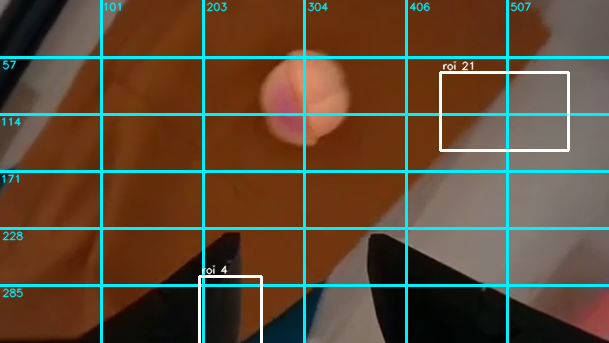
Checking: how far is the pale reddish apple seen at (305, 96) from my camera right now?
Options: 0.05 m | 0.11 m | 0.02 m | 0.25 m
0.25 m
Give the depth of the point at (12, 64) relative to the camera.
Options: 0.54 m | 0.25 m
0.25 m
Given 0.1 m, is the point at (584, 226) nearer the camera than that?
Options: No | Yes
No
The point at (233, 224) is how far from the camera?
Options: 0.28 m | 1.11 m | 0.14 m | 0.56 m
0.28 m
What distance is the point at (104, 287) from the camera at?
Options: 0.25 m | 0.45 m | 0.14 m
0.25 m
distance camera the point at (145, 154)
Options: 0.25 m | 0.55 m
0.25 m
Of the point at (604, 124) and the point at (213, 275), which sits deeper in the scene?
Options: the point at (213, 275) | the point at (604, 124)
the point at (604, 124)
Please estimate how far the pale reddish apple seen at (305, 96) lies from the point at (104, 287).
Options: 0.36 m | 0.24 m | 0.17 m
0.17 m
